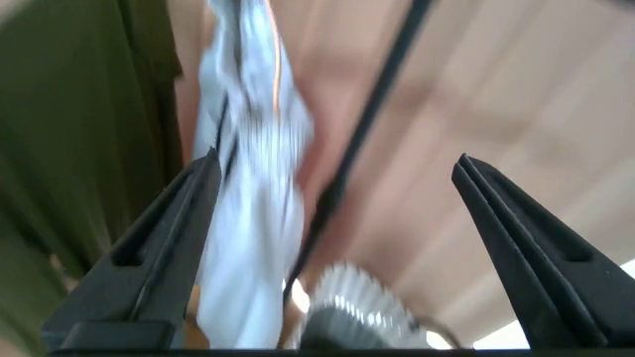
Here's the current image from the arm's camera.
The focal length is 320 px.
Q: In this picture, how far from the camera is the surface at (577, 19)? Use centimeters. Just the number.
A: 46.2
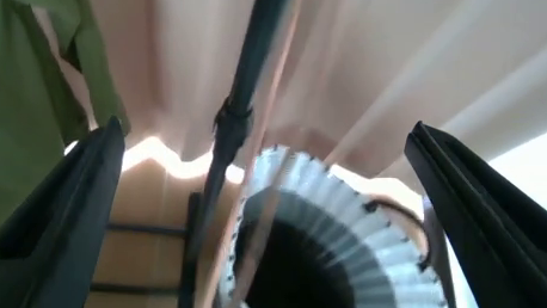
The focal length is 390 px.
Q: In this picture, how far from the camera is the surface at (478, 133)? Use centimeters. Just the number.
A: 93.9
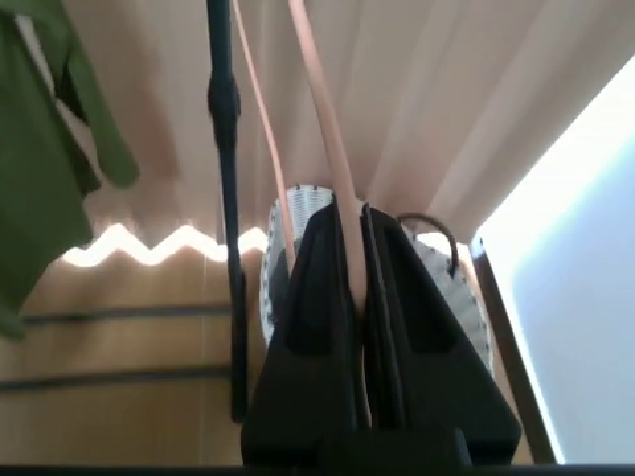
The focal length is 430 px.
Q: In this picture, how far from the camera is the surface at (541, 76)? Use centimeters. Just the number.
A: 80.9
